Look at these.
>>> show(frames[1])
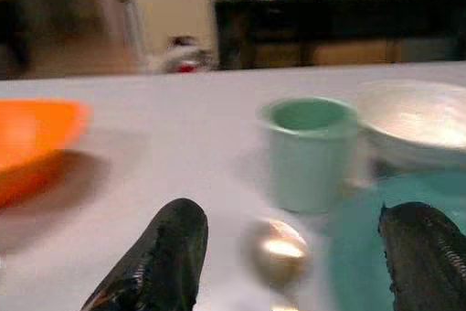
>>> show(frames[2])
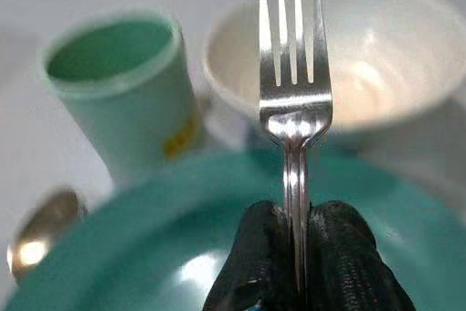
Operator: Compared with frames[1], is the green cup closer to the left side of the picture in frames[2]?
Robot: Yes.
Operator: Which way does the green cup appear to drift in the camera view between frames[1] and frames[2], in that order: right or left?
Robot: Left.
